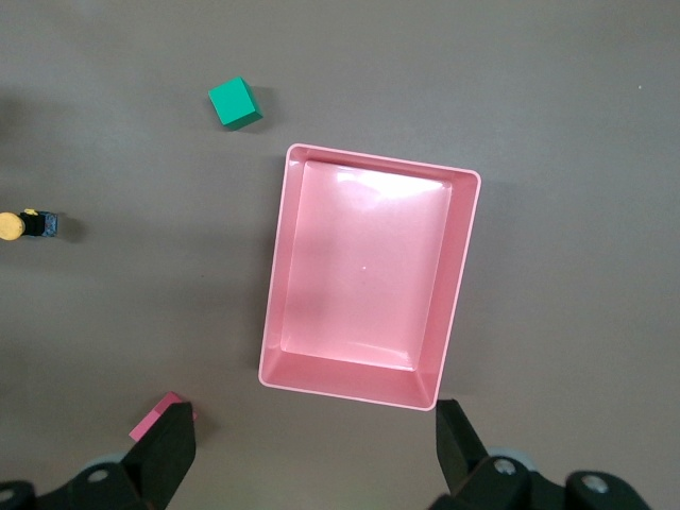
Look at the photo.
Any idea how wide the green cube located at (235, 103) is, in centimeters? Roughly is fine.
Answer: about 5 centimeters
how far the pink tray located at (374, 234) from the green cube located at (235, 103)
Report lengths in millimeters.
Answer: about 264 millimeters
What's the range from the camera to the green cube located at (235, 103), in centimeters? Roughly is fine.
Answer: about 54 centimeters
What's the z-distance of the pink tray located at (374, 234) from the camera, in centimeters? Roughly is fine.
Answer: about 61 centimeters
